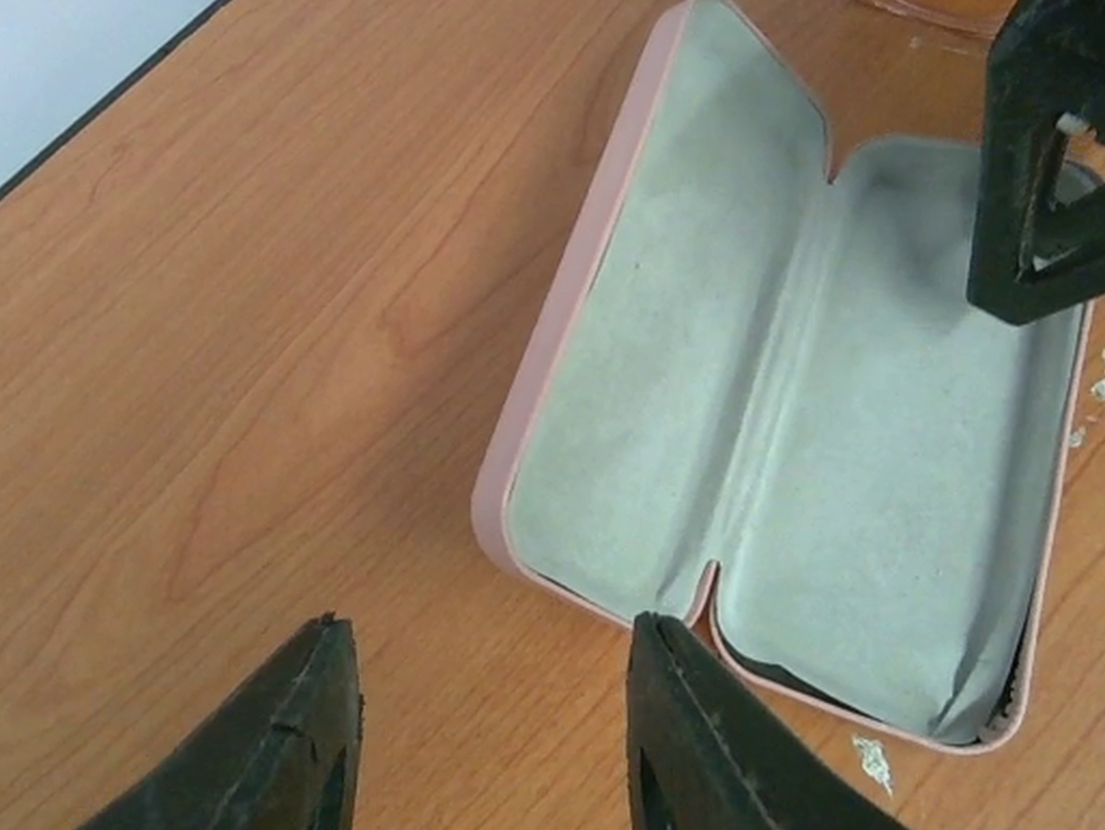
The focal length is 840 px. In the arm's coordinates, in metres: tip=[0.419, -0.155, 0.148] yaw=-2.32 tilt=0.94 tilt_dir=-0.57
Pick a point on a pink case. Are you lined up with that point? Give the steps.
Pink case: at (1052, 413)
Where the gripper would land if lowered vertically: (626, 746)
Gap right in the picture ~ 0.116 m
Gap up in the picture ~ 0.075 m
Picture right, in the arm's axes = (cos(yaw), sin(yaw)) = (cos(-2.32), sin(-2.32)) = (-0.681, -0.732)
Picture up, in the arm's axes = (-sin(yaw), cos(yaw)) = (0.732, -0.681)
Move = gap right * picture right + gap up * picture up = 0.116 * (-0.681, -0.732) + 0.075 * (0.732, -0.681) = (-0.024, -0.136) m
Goal = tip + move = (0.419, -0.155) + (-0.024, -0.136) = (0.395, -0.291) m
Length of the move = sqrt((-0.024)**2 + (-0.136)**2) = 0.138 m
Lined up (within 0.02 m)? 0.138 >= 0.02, so no
